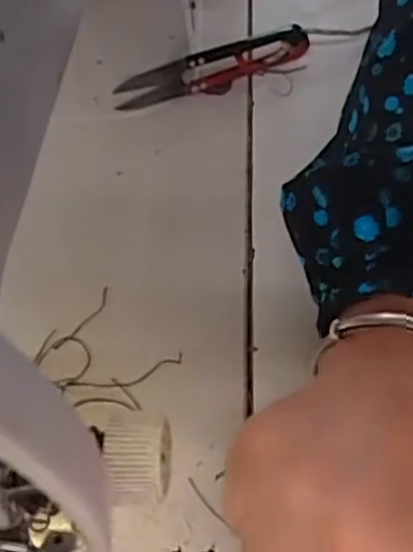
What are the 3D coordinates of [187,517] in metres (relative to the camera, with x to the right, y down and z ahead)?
(-0.007, 0.092, 0.262)

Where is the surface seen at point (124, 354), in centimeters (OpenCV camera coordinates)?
(-3.5, 3.4, 30.1)

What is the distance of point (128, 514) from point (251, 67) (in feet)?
0.787

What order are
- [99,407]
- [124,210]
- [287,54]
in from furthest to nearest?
[287,54] > [124,210] > [99,407]

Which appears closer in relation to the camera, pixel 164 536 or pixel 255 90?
pixel 164 536

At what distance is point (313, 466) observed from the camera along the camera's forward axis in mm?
197

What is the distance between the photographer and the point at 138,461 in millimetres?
143

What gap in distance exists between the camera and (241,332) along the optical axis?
0.304 m

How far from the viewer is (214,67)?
37.3cm

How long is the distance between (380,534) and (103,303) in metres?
0.171

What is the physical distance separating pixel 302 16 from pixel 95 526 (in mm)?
304

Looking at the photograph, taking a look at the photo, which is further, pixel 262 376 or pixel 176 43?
pixel 176 43

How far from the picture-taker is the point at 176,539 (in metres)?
0.259

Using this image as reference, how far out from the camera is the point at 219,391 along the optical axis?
290 millimetres

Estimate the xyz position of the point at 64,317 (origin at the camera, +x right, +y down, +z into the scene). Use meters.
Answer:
(-0.063, 0.018, 0.310)

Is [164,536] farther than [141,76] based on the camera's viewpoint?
No

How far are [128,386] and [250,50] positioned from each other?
0.633 ft

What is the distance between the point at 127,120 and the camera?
1.214 feet

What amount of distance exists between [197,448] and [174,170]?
148 millimetres

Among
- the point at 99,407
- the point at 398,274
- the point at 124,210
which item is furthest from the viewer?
the point at 124,210

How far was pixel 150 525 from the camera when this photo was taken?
0.262 m

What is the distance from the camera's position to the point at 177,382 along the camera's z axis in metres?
0.292

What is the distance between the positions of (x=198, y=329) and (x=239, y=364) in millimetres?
24
